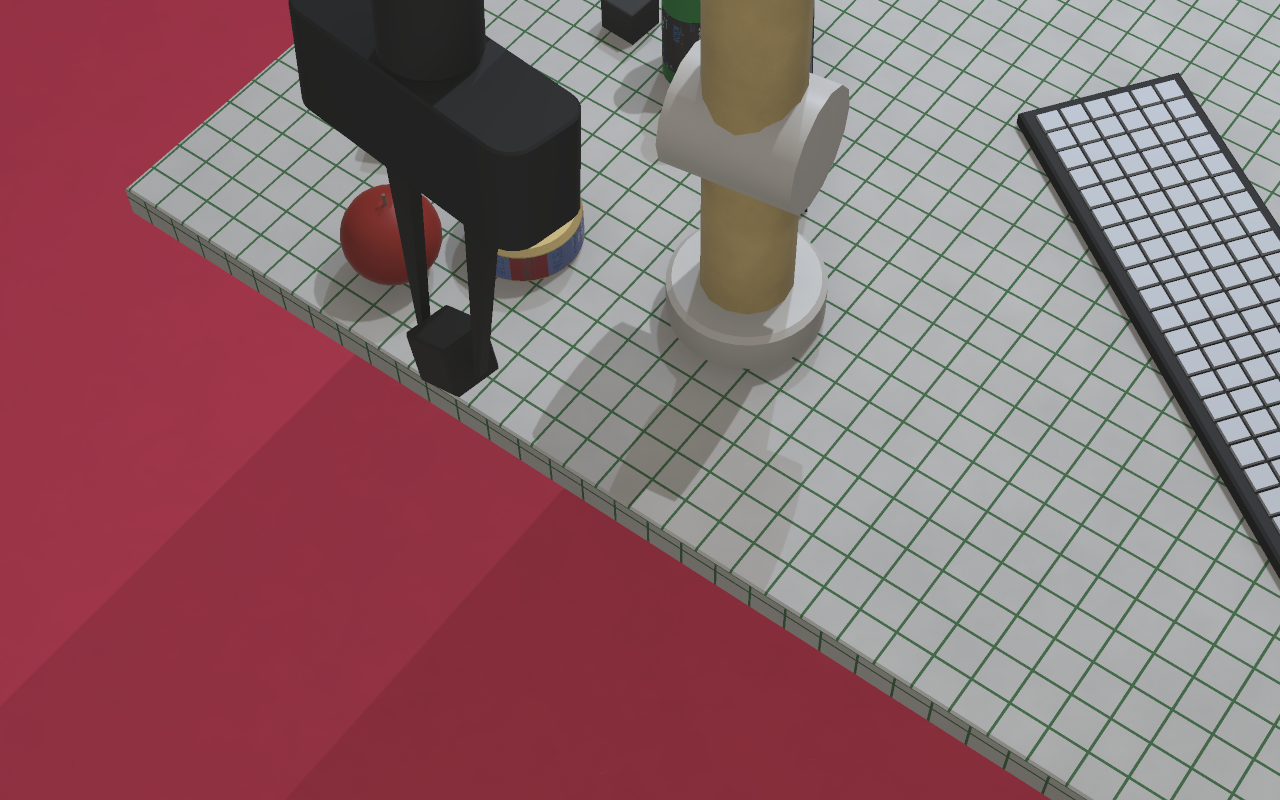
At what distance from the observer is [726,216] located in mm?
1209

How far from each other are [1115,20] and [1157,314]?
0.974ft

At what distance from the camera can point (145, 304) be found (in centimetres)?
246.0

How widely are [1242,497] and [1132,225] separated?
22.5 cm

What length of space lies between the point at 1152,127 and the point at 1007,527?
0.36 metres

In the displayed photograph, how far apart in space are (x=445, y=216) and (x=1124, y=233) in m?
0.48

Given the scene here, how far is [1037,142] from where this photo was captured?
1397mm

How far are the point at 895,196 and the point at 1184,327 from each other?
0.743 ft

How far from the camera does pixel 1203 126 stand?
1397mm

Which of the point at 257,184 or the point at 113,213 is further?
the point at 113,213

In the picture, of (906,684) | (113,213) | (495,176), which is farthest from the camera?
(113,213)

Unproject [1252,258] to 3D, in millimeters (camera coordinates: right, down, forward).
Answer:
(425, -98, 1332)

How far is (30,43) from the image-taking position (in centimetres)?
272.7

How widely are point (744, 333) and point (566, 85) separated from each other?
29.2cm

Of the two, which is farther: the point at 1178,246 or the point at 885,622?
the point at 1178,246

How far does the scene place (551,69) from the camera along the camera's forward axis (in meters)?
1.47

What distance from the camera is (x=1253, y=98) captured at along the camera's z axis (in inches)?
56.47

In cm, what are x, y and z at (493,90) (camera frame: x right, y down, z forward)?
(-5.6, -11.9, 73.9)

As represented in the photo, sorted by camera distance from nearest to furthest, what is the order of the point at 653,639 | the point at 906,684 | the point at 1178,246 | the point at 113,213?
the point at 906,684
the point at 1178,246
the point at 653,639
the point at 113,213

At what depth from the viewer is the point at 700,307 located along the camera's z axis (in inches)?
50.83

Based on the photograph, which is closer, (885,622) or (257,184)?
(885,622)

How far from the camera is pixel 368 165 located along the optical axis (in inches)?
55.69

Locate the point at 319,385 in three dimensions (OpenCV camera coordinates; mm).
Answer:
(-398, -18, 2383)
